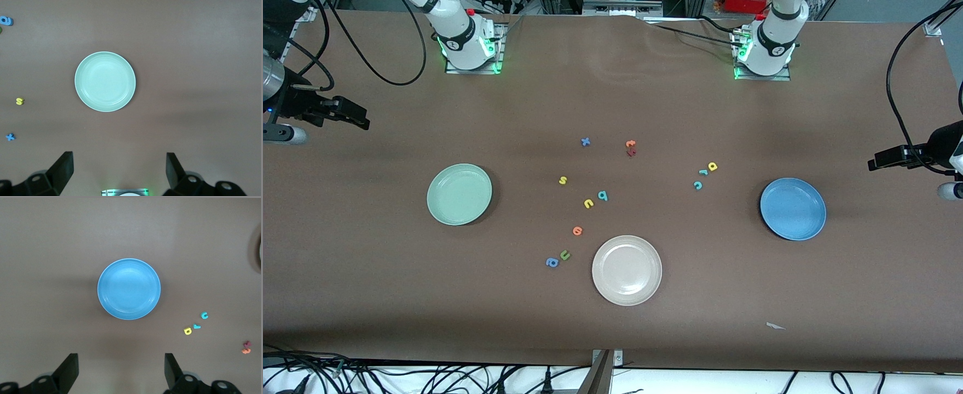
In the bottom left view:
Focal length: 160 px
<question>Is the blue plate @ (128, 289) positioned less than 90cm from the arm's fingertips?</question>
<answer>yes</answer>
